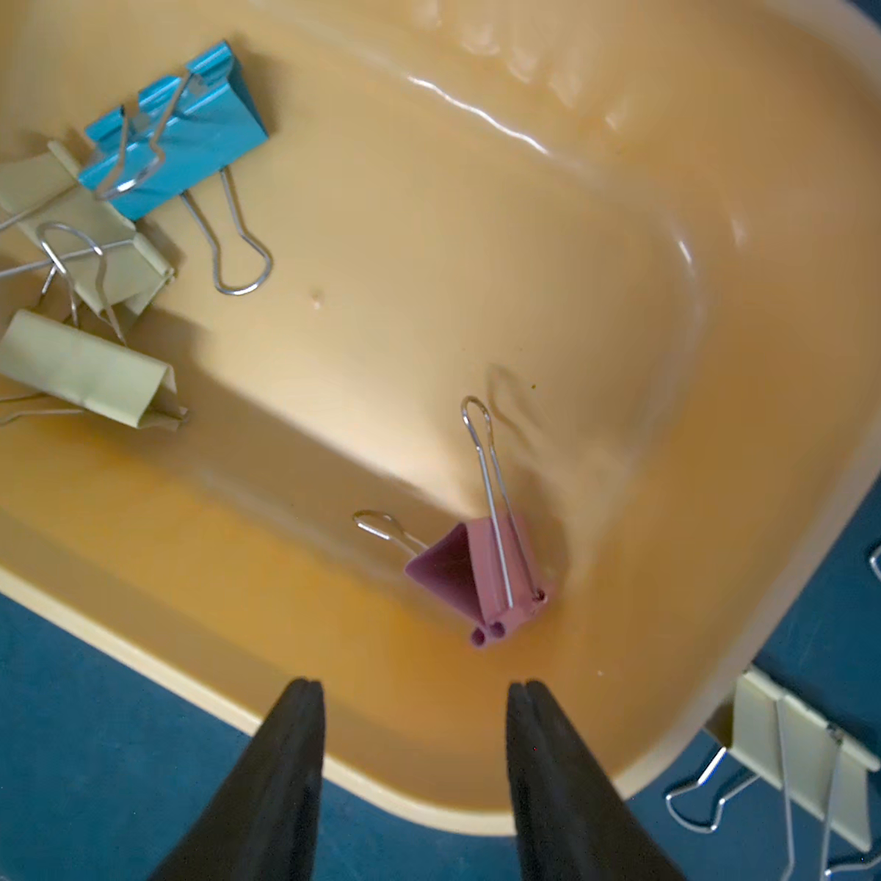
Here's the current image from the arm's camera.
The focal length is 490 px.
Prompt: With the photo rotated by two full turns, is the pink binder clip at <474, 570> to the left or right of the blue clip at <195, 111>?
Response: right

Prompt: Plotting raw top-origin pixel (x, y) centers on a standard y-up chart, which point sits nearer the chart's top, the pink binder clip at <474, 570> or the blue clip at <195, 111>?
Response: the pink binder clip

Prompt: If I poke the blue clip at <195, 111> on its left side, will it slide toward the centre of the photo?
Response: yes

